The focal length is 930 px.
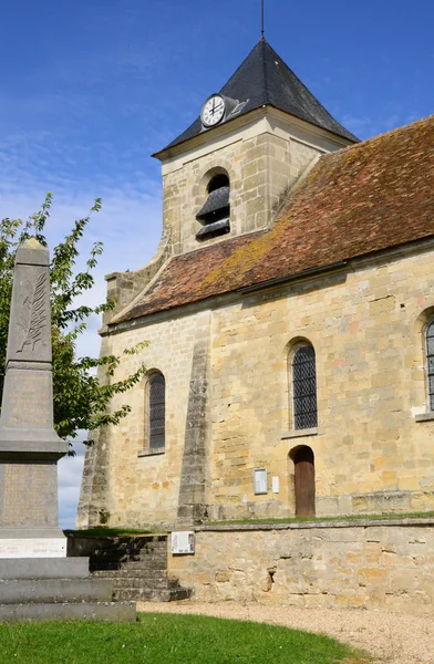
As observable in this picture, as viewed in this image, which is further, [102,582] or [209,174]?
[209,174]

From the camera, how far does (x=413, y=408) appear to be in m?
18.1

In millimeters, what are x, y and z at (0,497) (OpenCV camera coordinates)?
(-2700, 2065, 11602)

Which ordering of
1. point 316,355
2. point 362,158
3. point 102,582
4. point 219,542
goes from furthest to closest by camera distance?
point 362,158
point 316,355
point 219,542
point 102,582

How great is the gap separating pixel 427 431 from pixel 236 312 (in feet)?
20.5

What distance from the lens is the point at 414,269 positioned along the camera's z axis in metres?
18.6

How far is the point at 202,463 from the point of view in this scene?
21.8 meters

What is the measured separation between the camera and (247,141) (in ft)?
84.7

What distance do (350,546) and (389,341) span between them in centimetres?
546

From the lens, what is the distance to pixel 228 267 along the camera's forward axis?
934 inches

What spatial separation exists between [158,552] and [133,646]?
896 centimetres

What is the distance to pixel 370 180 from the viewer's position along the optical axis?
22688 millimetres

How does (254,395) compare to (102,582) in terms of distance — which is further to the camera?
(254,395)

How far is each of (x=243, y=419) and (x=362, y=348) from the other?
3735mm

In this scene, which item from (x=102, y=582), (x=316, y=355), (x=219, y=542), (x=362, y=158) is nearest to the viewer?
(x=102, y=582)

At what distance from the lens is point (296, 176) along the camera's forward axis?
25.9 m

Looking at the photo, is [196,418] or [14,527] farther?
[196,418]

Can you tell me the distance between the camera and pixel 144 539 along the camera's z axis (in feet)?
62.7

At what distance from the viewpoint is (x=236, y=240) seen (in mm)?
25062

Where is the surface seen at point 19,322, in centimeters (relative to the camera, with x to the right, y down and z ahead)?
(-266, -13, 1251)

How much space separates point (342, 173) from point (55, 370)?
1033 cm

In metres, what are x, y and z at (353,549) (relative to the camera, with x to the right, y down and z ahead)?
(2.13, 3.40, 14.52)

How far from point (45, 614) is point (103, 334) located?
15526 millimetres
